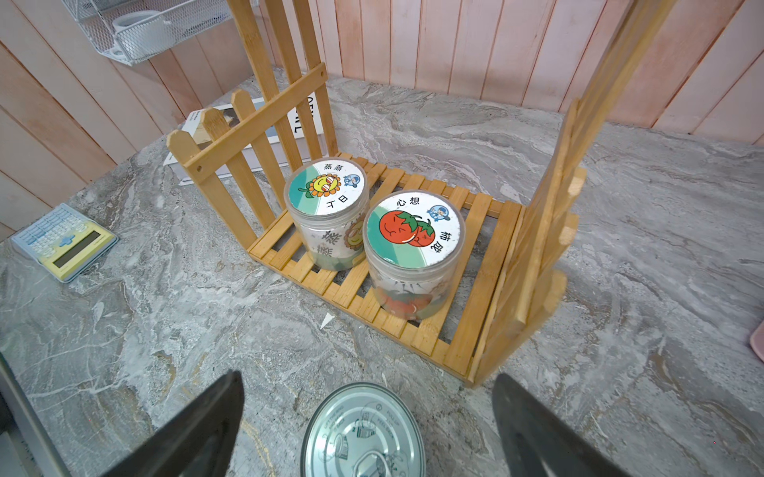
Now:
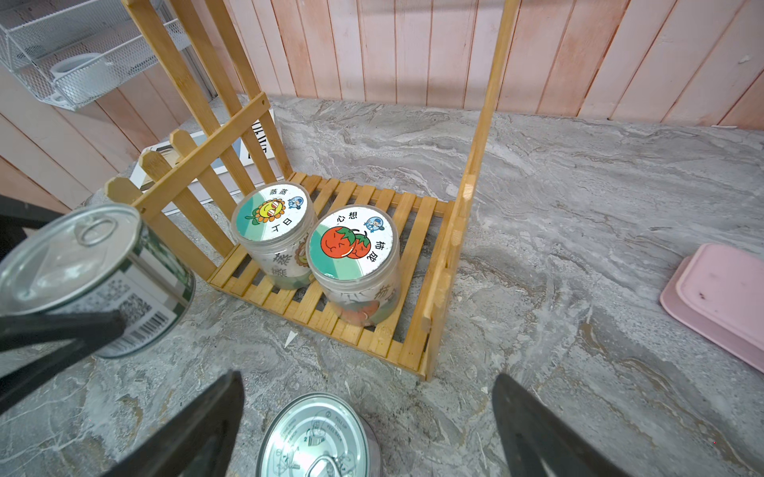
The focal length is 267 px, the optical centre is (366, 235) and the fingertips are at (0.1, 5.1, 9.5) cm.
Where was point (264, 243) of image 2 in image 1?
[316, 217]
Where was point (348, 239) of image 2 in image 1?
[409, 225]
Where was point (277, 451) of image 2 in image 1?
[323, 437]
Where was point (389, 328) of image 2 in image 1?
[435, 326]
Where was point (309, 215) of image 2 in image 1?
[365, 195]
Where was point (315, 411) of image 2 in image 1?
[365, 401]
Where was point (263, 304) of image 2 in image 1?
[302, 281]
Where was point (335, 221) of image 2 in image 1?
[395, 204]
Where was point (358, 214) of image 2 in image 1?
[420, 200]
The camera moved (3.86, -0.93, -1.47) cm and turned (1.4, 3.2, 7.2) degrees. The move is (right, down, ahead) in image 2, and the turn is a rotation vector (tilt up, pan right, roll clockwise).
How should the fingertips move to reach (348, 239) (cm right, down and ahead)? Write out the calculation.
Same point in image 1: (409, 225)
Lens distortion: small
With the camera's turn undone = (409, 225) rotated by (-1.4, -3.2, -7.2) degrees = (393, 227)
Parallax in x = 393 - 348 = 45 px
Pixels from centre = 393 - 366 = 27 px
Depth = (focal length × move right - pixels from centre × move ahead) / parallax = (267 × 3.86 - 27 × (-1.47)) / 45 = (1030.62 - (-39.69)) / 45 = 1070.31 / 45 = 23.8 cm
Right of the camera = (x - centre x) × depth / focal length = (348 - 366) × 23.8 / 267 = -1.6 cm
Down from the camera = (y - centre y) × depth / focal length = (239 - 235) × 23.8 / 267 = 0.4 cm
From the fingertips = (right, down, depth) - fingertips = (-1.6, 0.4, 23.8) - (0.1, 5.1, 9.5) = (-1.7, -4.7, 14.3) cm
Between the fingers? no
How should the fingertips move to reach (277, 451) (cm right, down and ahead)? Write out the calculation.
Same point in image 1: (323, 437)
Lens distortion: small
With the camera's turn undone = (323, 437) rotated by (-1.4, -3.2, -7.2) degrees = (334, 454)
Parallax in x = 334 - 277 = 57 px
Pixels from centre = 334 - 366 = -32 px
Depth = (focal length × move right - pixels from centre × move ahead) / parallax = (267 × 3.86 - (-32) × (-1.47)) / 57 = (1030.62 - 47.04) / 57 = 983.58 / 57 = 17.3 cm
Right of the camera ≈ -5.7 cm
Down from the camera ≈ 13.1 cm
From the fingertips = (right, down, depth) - fingertips = (-5.7, 13.1, 17.3) - (0.1, 5.1, 9.5) = (-5.8, 8.0, 7.8) cm
Between the fingers? no
